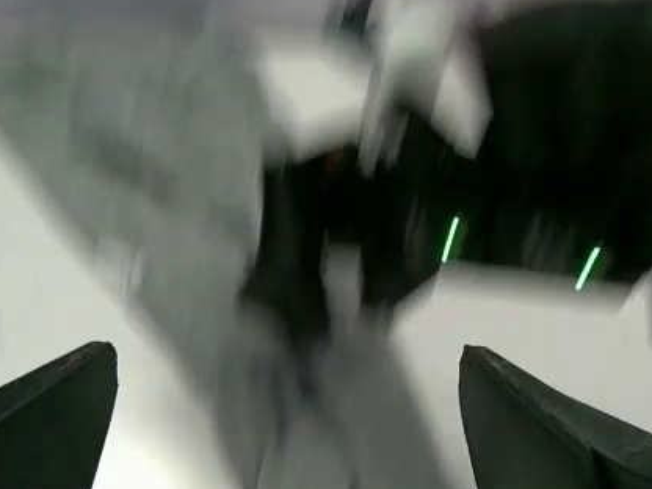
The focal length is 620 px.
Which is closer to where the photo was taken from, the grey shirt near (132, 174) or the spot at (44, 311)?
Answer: the spot at (44, 311)
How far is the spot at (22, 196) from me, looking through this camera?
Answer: 45 centimeters
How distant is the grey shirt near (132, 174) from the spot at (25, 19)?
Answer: 18 centimeters
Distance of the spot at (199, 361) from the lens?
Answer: 43 centimeters
